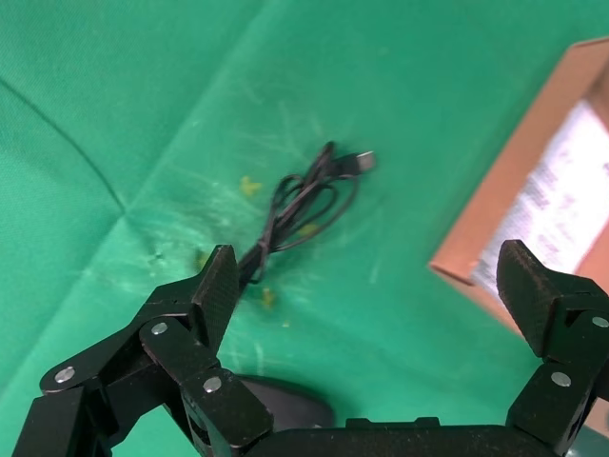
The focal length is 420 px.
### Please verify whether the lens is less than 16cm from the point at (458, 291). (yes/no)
no

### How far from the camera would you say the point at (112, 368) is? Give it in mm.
95mm

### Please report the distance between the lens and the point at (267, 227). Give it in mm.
304mm

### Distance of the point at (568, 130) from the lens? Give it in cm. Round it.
37cm

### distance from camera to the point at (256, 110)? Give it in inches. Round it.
11in

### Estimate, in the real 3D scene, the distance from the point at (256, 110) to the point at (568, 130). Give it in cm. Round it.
30cm

